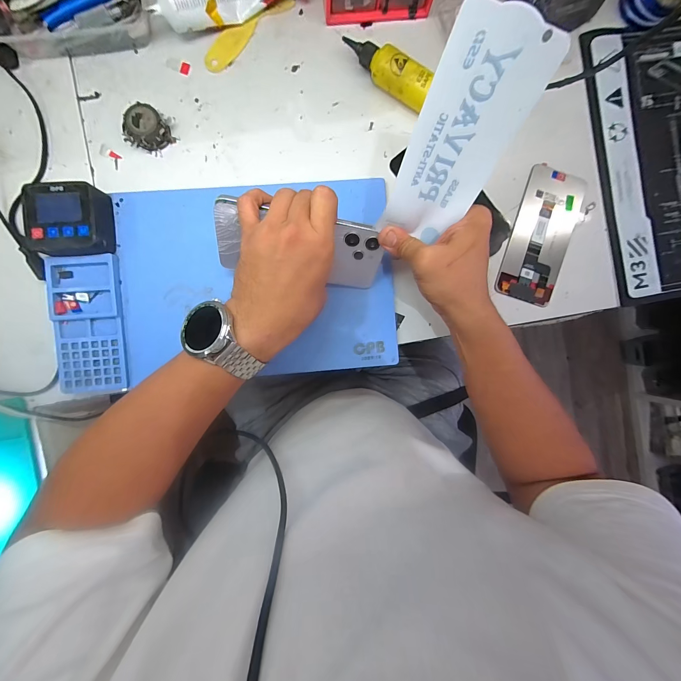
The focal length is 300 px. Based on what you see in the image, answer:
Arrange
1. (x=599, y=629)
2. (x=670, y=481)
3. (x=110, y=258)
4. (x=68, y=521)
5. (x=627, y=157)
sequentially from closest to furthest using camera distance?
(x=599, y=629) < (x=68, y=521) < (x=110, y=258) < (x=627, y=157) < (x=670, y=481)

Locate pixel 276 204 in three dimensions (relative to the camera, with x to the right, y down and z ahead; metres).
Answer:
(-0.055, -0.119, 0.259)

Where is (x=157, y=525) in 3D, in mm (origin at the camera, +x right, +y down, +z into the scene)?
(-159, 160, 257)

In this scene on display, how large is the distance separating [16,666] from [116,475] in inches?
4.00

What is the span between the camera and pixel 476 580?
19.5 cm

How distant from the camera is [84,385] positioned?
33.3 centimetres

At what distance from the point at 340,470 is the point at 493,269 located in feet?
0.969

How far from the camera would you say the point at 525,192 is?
0.364 metres

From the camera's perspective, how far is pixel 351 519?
24.8 cm

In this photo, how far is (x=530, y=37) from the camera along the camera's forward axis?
184mm

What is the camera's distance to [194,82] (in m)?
0.346

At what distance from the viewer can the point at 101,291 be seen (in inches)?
13.05

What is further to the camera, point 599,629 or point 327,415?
point 327,415

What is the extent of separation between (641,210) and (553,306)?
154mm

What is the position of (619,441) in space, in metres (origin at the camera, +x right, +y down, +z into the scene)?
(1.110, 0.403, 1.184)

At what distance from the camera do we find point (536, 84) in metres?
0.197

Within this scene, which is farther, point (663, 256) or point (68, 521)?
point (663, 256)

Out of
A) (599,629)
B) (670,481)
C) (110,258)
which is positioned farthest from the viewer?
(670,481)

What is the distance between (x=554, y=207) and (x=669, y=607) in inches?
14.94

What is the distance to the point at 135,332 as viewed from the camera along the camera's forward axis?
1.113 feet

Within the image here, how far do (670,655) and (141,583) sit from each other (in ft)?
1.099

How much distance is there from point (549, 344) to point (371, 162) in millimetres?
1116
